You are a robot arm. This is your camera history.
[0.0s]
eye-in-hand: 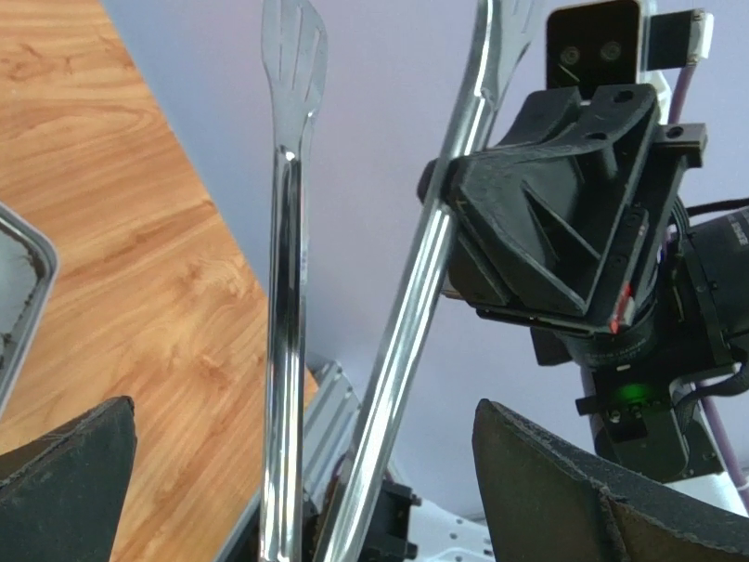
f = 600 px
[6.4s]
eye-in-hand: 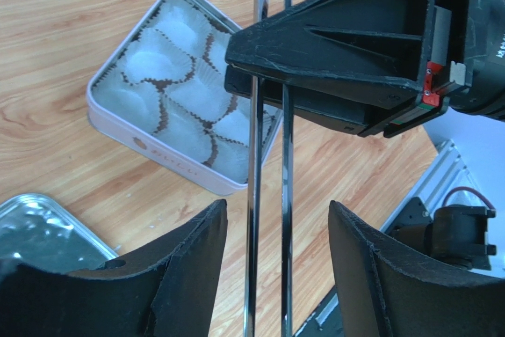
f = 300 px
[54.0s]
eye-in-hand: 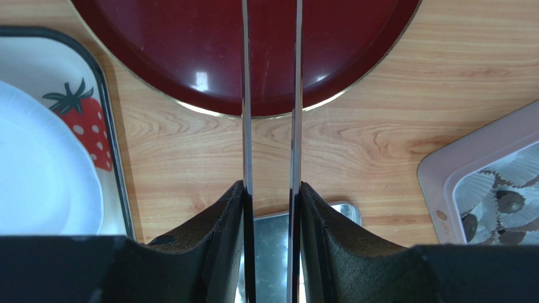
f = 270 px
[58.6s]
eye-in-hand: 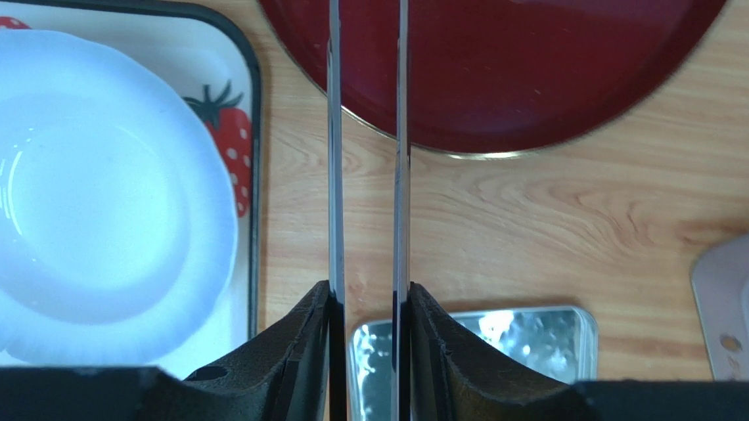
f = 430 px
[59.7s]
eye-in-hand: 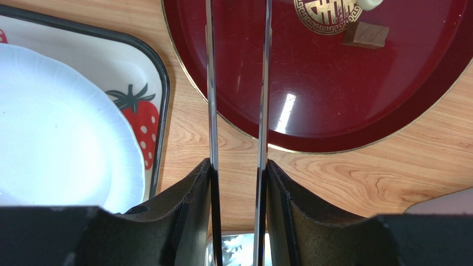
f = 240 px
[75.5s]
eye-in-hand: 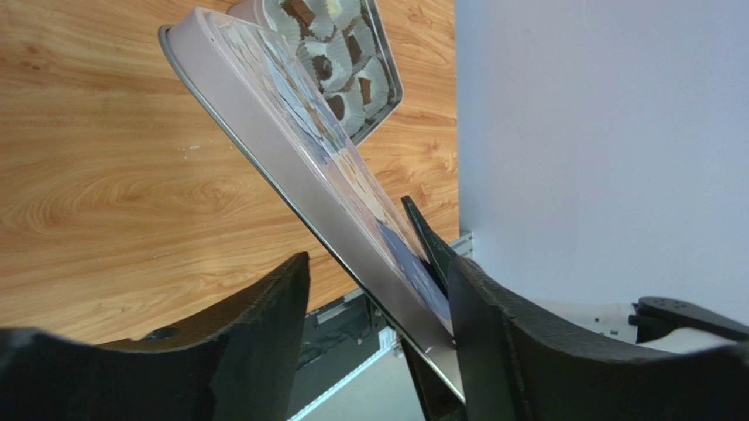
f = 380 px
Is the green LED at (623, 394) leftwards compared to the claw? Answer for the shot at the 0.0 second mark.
No.

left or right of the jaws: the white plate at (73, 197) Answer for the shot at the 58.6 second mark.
Left.

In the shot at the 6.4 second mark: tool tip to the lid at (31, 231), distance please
248 mm.

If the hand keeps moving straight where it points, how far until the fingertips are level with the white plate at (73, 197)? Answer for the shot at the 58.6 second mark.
121 mm.

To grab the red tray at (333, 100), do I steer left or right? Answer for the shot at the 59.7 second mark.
Right.

